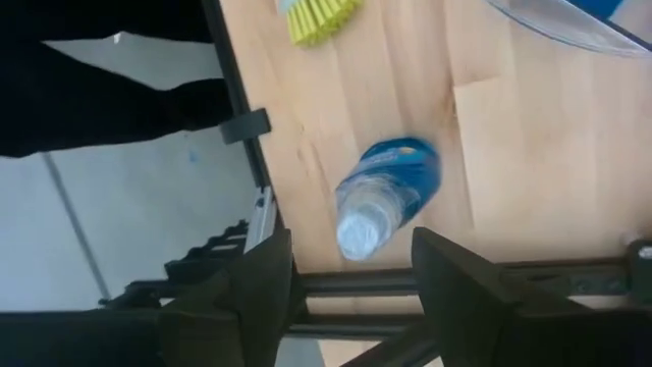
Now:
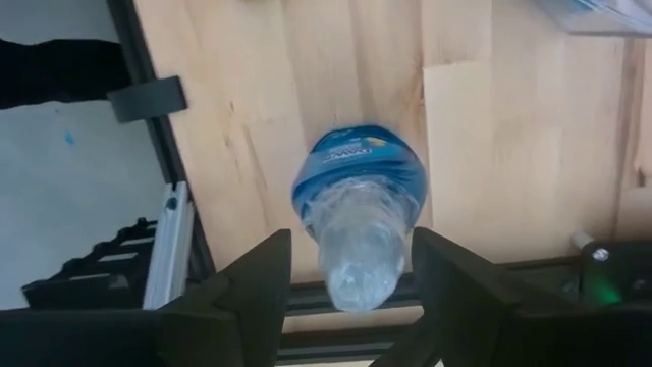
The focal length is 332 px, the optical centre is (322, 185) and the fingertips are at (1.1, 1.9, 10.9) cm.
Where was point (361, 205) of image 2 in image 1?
[365, 192]
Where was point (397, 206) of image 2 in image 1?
[395, 194]
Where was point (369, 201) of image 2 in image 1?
[372, 190]
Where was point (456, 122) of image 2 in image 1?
[488, 131]
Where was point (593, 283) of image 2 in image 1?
[641, 282]
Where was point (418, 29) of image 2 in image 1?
[446, 56]
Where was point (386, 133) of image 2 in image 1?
[421, 143]
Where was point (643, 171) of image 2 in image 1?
out of view
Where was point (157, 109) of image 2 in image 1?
[250, 133]
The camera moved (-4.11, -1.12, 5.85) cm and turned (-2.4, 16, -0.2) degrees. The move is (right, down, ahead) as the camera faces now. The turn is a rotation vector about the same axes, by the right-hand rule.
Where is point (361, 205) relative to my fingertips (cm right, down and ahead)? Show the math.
Match in image 1: (365, 192)
Lens distortion: small
With the camera's turn undone = (365, 192) rotated by (2.4, -16, 0.2) degrees = (272, 178)
Shift in x = 272 - 361 = -89 px
Pixels from centre = 272 - 322 = -50 px
Depth = (focal length * move right - pixels from centre * move ahead) / shift = (332 * (-4.11) - (-50) * 5.85) / (-89) = (-1364.52 - (-292.5)) / (-89) = -1072.02 / (-89) = 12.0 cm
Right of the camera = (x - centre x) * depth / focal length = (361 - 322) * 12.0 / 332 = 1.4 cm
Down from the camera = (y - centre y) * depth / focal length = (205 - 185) * 12.0 / 332 = 0.7 cm
From the fingertips = (right, down, depth) - fingertips = (1.4, 0.7, 12.0) - (1.1, 1.9, 10.9) = (0.3, -1.2, 1.1) cm
Between the fingers? maybe
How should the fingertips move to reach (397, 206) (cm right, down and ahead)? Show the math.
Match in image 1: (395, 194)
Lens distortion: small
With the camera's turn undone = (395, 194) rotated by (2.4, -16, 0.2) degrees = (301, 180)
Shift in x = 301 - 397 = -96 px
Pixels from centre = 301 - 322 = -21 px
Depth = (focal length * move right - pixels from centre * move ahead) / shift = (332 * (-4.11) - (-21) * 5.85) / (-96) = (-1364.52 - (-122.85)) / (-96) = -1241.67 / (-96) = 12.9 cm
Right of the camera = (x - centre x) * depth / focal length = (397 - 322) * 12.9 / 332 = 2.9 cm
Down from the camera = (y - centre y) * depth / focal length = (206 - 185) * 12.9 / 332 = 0.8 cm
From the fingertips = (right, down, depth) - fingertips = (2.9, 0.8, 12.9) - (1.1, 1.9, 10.9) = (1.8, -1.1, 2.0) cm
Between the fingers? no
